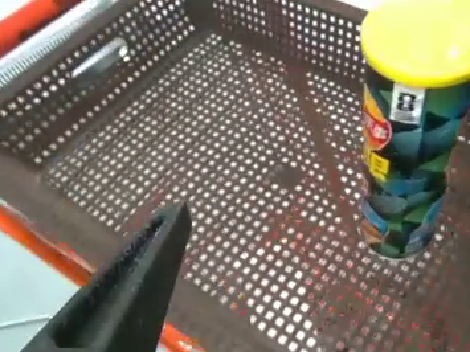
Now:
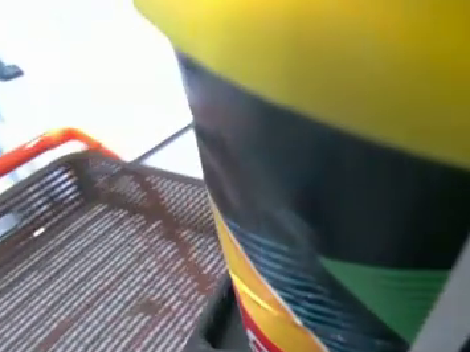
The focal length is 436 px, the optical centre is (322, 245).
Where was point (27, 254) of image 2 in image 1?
[140, 90]
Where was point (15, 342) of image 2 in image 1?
[139, 193]
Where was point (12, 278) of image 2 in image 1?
[128, 118]
